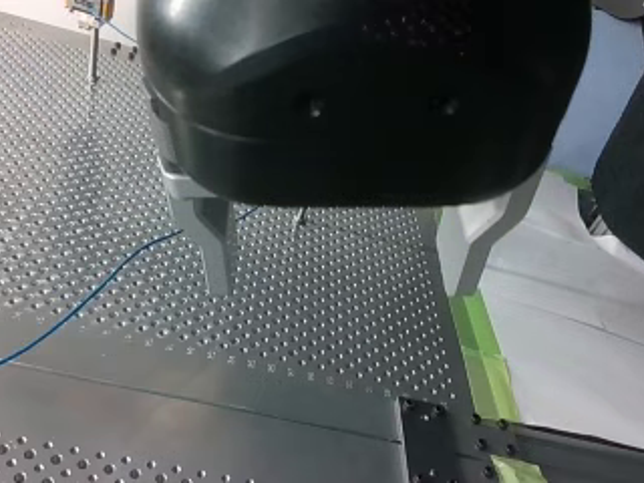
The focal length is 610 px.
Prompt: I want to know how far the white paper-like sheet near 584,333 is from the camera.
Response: Roughly 0.801 m

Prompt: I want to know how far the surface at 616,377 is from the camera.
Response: Roughly 0.746 m

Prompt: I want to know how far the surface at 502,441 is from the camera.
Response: Roughly 0.604 m

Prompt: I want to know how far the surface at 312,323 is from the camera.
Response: Roughly 0.656 m

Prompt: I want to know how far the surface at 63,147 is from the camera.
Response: Roughly 0.773 m

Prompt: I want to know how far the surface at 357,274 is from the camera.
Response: Roughly 0.746 m

